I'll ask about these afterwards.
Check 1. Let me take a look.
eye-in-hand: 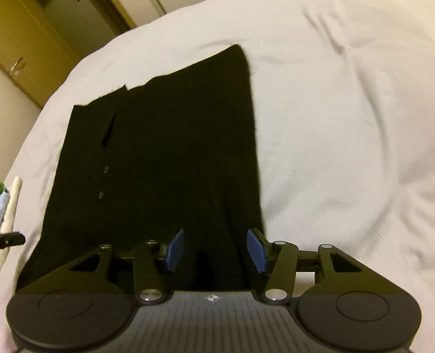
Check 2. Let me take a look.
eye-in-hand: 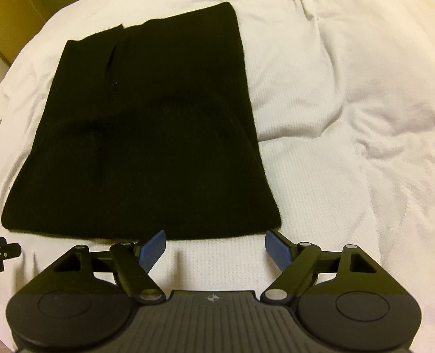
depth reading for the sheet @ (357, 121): 8.6 inches
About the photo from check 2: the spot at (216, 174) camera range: 8.3 inches
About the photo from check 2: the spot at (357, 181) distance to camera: 7.6 inches
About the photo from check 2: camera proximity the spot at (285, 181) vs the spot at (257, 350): the spot at (257, 350)
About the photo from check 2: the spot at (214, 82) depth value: 9.9 inches
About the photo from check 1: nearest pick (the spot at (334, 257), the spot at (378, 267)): the spot at (334, 257)
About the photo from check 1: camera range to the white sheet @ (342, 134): 6.8 inches
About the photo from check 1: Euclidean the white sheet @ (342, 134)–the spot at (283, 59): 5.9 inches
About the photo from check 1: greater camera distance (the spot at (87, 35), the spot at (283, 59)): the spot at (87, 35)
